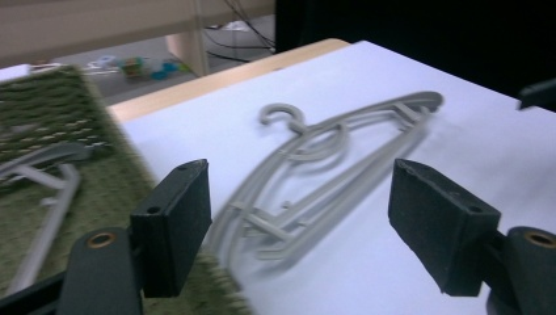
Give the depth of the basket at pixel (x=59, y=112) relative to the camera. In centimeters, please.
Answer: Around 32.4 cm
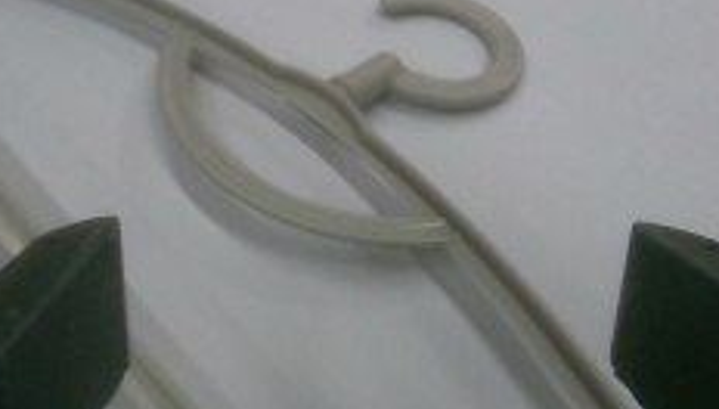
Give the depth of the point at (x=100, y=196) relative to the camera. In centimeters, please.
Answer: Around 19.3 cm
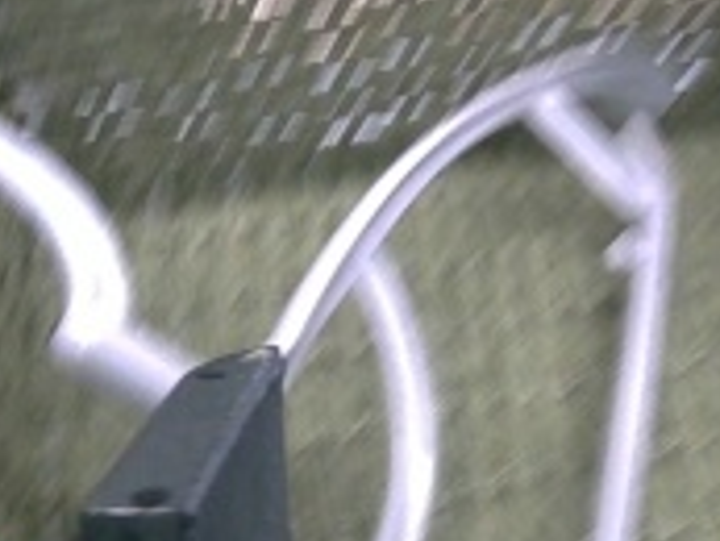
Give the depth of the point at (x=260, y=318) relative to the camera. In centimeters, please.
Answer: Around 27.5 cm
